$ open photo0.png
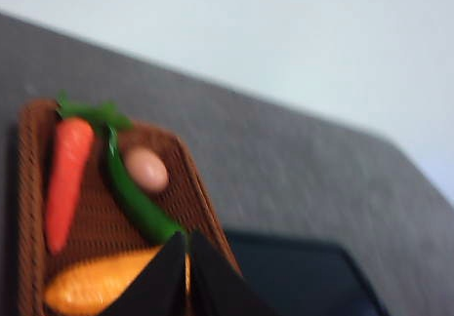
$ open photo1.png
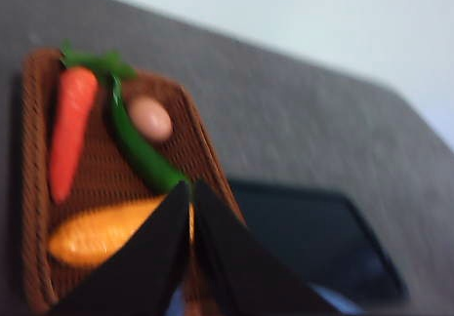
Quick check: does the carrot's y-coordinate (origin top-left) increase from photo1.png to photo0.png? Yes
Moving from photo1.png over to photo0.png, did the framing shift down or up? Up
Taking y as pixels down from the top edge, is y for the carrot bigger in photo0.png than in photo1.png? Yes
